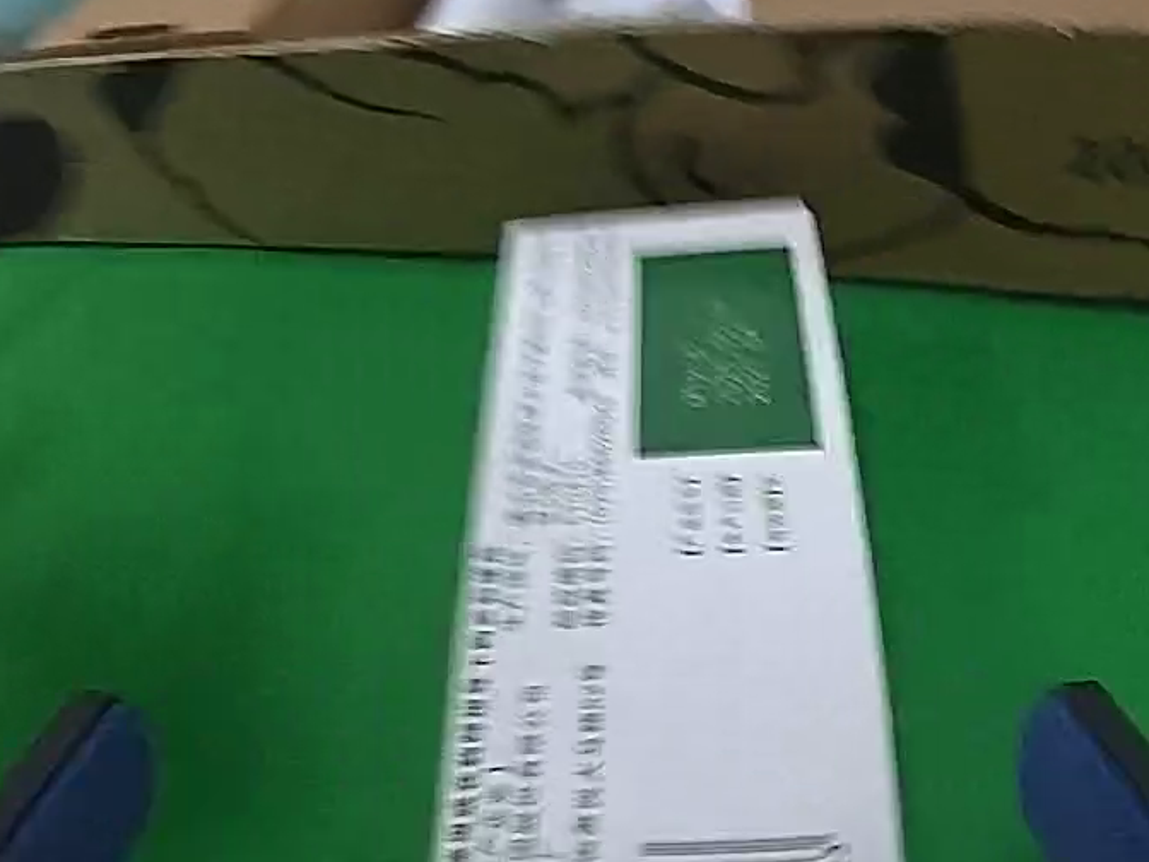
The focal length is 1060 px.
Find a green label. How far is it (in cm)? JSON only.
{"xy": [715, 317], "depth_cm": 19.9}
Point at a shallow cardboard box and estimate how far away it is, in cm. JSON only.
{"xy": [1076, 38], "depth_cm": 18.0}
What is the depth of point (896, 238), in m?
0.238
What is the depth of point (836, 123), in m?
0.214
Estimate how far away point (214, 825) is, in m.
0.183
